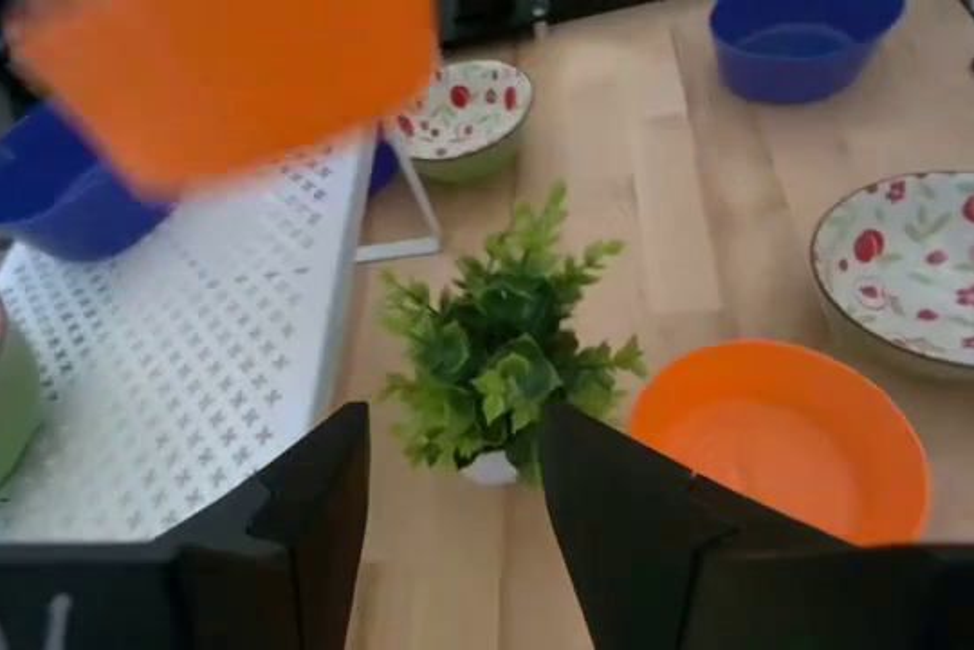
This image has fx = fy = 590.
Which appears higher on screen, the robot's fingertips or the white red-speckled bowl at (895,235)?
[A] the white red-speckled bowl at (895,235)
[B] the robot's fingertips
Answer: A
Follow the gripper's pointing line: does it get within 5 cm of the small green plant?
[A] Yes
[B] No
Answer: A
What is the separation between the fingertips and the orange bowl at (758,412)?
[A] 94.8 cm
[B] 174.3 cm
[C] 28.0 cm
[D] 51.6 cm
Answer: C
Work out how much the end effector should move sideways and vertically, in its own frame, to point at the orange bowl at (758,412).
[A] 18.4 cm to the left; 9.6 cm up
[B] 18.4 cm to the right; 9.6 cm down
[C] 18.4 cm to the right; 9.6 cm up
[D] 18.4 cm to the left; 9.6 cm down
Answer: B
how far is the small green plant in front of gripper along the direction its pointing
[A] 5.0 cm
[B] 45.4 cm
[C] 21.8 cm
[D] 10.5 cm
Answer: D
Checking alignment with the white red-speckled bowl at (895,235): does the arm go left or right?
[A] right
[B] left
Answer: A
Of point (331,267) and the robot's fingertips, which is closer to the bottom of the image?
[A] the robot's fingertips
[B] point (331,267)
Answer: A
